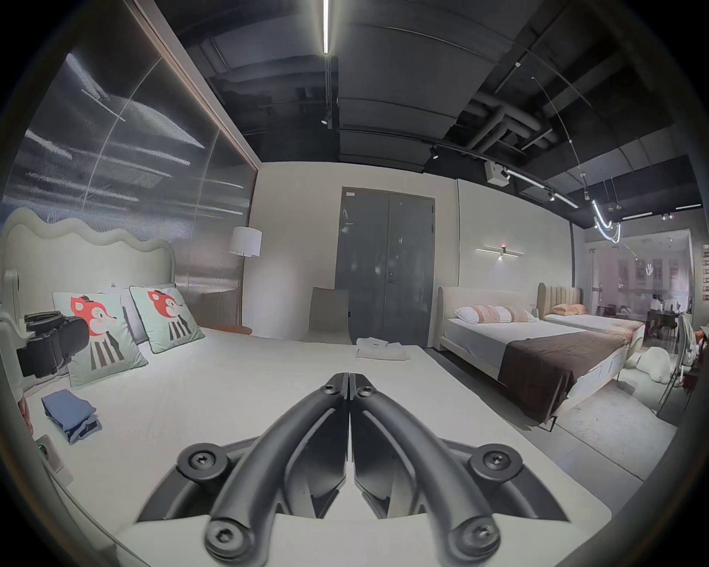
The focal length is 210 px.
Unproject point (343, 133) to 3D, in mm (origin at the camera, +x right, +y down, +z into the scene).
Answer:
(-143, -1938, 2241)

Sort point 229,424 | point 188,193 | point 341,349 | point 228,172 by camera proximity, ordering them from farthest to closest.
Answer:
point 228,172, point 188,193, point 341,349, point 229,424

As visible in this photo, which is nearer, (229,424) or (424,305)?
(229,424)

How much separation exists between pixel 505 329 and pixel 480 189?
8.259ft

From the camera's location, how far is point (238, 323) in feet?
8.827

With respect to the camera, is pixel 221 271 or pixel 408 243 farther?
pixel 408 243

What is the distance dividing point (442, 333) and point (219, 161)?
3686 mm

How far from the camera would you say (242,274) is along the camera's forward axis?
2794 millimetres

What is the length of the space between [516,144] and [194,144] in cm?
514.4

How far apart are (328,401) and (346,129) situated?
9.365ft

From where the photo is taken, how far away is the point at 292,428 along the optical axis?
0.062m

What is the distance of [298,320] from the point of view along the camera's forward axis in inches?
113.10

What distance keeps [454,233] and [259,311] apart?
3.196 meters

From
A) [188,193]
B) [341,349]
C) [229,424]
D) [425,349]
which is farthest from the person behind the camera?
[425,349]

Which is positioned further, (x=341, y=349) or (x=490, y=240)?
(x=490, y=240)

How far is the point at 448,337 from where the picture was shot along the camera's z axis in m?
2.623

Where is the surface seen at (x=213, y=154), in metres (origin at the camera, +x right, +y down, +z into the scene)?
(-1.548, -1.433, 1.668)

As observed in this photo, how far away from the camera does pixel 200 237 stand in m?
1.769

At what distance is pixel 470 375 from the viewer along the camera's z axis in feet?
6.290

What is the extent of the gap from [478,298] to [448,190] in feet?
5.978

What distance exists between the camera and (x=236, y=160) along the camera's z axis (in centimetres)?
219.7

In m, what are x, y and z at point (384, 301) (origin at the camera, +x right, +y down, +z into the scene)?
(0.430, 0.235, 2.999)

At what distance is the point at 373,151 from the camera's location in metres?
2.621
